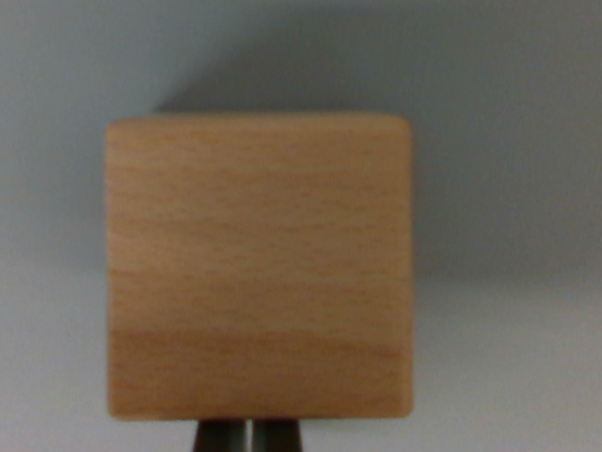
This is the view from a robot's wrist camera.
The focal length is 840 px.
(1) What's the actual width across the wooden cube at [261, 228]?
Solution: 4 cm.
